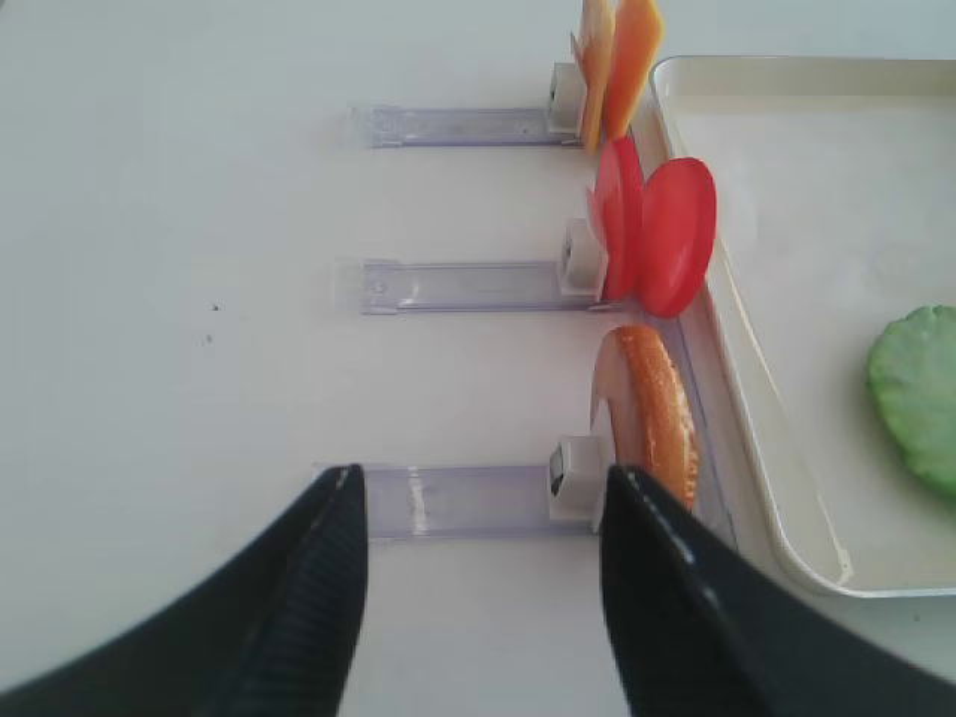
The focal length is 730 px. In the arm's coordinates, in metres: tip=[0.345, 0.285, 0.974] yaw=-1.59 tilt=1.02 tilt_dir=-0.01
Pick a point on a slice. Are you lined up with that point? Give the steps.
Slice: pixel (911, 372)
Spot straight below the gripper: (485, 714)
Gap right in the picture ~ 0.205 m
Gap up in the picture ~ 0.141 m
Picture right, in the arm's axes = (cos(yaw), sin(yaw)) = (cos(-1.59), sin(-1.59)) = (-0.019, -1.000)
Picture up, in the arm's axes = (-sin(yaw), cos(yaw)) = (1.000, -0.019)
Move = gap right * picture right + gap up * picture up = 0.205 * (-0.019, -1.000) + 0.141 * (1.000, -0.019) = (0.137, -0.208) m
New position = tip + move = (0.345, 0.285) + (0.137, -0.208) = (0.482, 0.077) m
Distance to move = sqrt(0.137**2 + (-0.208)**2) = 0.249 m
Lined up (within 0.02 m)? 0.249 >= 0.02, so no
